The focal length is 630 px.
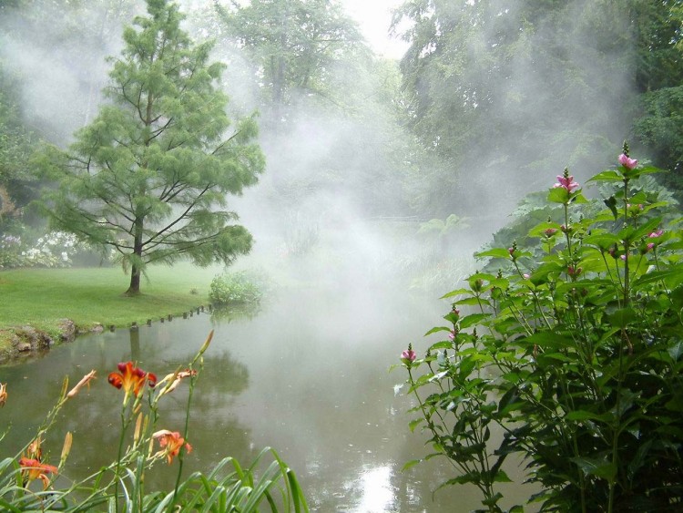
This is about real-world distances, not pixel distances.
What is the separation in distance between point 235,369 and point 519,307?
442 cm

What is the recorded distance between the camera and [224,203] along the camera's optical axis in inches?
373

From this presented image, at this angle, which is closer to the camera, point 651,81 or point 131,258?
point 131,258

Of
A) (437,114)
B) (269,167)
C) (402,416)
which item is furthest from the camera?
(269,167)

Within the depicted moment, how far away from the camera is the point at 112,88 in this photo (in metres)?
9.02

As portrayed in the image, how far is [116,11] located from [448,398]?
60.2 ft

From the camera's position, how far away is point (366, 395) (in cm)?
470

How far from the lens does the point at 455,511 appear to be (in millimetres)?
2695

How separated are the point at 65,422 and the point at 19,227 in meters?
10.2

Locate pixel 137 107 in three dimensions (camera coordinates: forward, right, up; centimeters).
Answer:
(941, -308, 223)

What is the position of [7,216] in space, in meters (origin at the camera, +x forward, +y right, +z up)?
(12.68, -6.77, 0.81)

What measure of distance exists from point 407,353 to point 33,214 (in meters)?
13.3

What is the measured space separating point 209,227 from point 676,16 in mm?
8443

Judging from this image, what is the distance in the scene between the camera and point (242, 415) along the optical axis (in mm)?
4105

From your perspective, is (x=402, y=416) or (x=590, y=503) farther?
(x=402, y=416)

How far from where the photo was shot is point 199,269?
53.0 feet

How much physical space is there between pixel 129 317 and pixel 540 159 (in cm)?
1027

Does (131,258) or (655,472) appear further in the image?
(131,258)

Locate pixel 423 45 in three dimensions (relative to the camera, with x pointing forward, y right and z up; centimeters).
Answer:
(1677, 218, 566)

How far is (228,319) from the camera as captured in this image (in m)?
8.90

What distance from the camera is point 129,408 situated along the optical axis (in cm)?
354

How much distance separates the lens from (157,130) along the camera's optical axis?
30.1 feet

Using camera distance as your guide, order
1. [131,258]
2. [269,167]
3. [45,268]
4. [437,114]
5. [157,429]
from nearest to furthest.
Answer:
1. [157,429]
2. [131,258]
3. [45,268]
4. [437,114]
5. [269,167]
